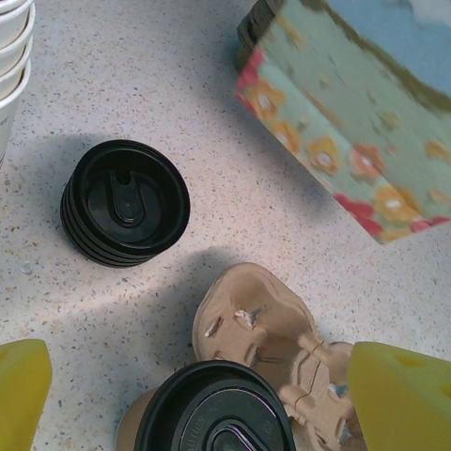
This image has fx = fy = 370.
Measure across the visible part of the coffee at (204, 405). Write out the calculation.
Actual size ~ 7.3 cm
Endpoints: (147, 405), (282, 405)
Apparent size = 282 - 147 = 135 px
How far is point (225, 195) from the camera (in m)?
0.379
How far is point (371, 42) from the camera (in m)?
0.275
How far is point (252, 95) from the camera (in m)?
0.358
